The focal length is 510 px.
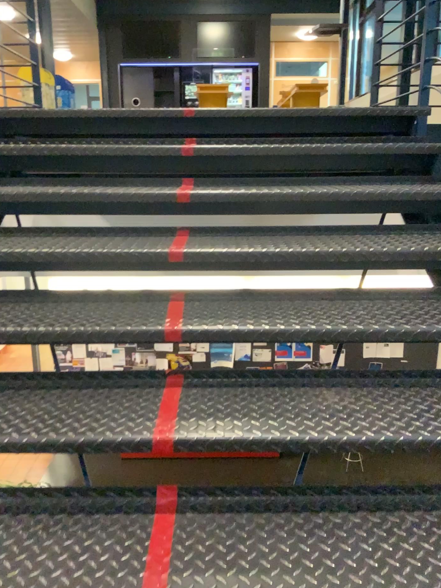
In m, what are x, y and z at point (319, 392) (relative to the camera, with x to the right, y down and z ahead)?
(0.27, 0.27, 1.41)

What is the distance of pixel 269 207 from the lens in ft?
6.70

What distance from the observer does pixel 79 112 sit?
249 centimetres

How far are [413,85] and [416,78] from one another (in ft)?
0.11

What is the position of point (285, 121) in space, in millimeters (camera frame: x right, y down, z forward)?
(320, -845, 2483)

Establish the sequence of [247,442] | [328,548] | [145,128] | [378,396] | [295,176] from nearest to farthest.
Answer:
[328,548] → [247,442] → [378,396] → [295,176] → [145,128]

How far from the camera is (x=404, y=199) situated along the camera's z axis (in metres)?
1.99

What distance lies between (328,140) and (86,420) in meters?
1.81

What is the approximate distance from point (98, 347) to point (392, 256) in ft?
3.25

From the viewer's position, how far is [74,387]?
1435mm

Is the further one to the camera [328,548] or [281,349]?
[281,349]

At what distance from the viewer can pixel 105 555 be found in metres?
1.05

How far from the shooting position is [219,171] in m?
2.23

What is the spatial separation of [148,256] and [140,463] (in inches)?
28.8

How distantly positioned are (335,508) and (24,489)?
0.75 meters

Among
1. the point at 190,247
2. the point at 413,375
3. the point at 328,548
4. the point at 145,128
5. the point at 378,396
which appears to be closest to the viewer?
the point at 328,548

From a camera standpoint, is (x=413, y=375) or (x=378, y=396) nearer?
(x=378, y=396)

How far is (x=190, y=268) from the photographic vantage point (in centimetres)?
179

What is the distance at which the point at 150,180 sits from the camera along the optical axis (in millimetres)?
2184

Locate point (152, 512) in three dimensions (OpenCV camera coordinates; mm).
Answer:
(-155, 502, 1167)

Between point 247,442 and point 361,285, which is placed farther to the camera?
point 361,285

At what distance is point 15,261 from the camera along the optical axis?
179cm

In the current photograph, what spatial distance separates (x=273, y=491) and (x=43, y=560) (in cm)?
53
